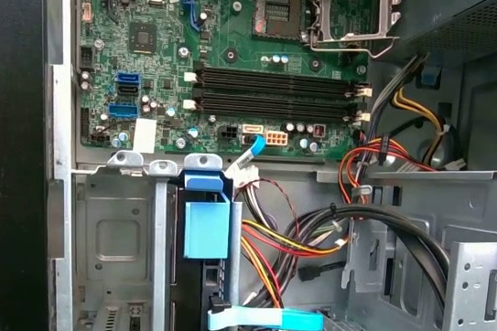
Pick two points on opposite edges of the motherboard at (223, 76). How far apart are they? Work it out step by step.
Physical size ≈ 24.4 cm
Endpoints: (80, 76), (365, 76)
Size in the image = 365 - 80 = 285 px
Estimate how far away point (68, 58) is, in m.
0.141
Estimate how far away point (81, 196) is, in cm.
30.7
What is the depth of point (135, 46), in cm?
28.6
